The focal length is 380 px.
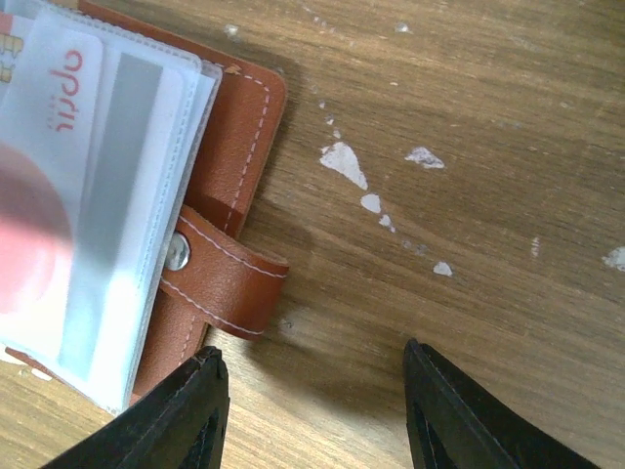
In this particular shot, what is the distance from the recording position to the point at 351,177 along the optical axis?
0.093 m

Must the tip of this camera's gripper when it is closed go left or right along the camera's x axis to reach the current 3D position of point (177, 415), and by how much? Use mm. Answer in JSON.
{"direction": "left", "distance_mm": 24}

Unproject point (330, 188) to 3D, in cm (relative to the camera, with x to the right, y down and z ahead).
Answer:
(0.4, -1.2, 9.5)

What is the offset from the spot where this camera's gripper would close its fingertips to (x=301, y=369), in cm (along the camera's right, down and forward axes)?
(-0.4, 0.3, 0.8)

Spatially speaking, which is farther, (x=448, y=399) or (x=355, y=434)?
(x=355, y=434)

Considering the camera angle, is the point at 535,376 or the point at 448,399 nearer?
the point at 448,399

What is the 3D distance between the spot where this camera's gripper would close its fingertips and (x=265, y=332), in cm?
1.7

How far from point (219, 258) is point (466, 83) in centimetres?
6.8

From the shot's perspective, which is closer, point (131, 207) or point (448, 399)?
point (448, 399)

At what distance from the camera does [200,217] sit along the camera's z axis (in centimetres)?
8.8

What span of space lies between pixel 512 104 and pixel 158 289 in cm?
9.6

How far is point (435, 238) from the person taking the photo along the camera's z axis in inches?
3.60

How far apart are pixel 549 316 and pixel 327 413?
61 millimetres

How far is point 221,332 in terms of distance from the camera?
10.7 cm

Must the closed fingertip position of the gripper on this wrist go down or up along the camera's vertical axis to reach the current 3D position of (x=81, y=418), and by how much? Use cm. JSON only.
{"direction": "down", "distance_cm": 2.6}

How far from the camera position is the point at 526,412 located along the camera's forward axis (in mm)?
93

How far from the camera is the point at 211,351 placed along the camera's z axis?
9.0 centimetres

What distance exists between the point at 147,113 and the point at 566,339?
4.32 inches

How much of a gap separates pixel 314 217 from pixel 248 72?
0.037m

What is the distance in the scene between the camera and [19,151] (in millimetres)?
94

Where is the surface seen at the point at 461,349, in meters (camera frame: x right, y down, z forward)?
(0.036, 0.028, 0.094)

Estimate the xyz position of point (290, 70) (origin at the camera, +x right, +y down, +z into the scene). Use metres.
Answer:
(-0.006, -0.040, 0.093)

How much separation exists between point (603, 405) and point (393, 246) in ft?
0.202

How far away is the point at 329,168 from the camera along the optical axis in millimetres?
94

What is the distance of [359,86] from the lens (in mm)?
90
